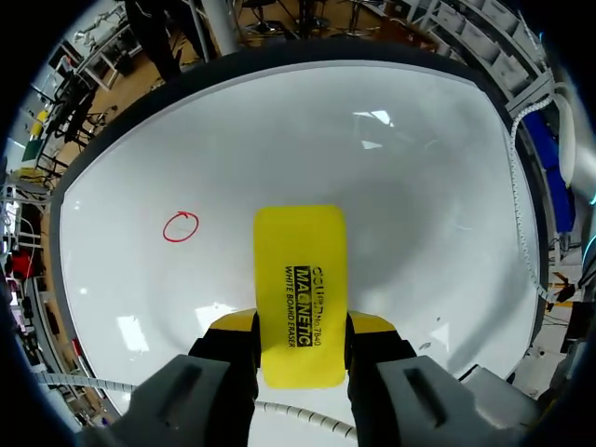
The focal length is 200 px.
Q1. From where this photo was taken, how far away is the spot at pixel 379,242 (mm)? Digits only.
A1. 150

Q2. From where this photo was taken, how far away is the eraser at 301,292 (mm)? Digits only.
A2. 89

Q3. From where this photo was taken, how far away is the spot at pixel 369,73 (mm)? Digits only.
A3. 172

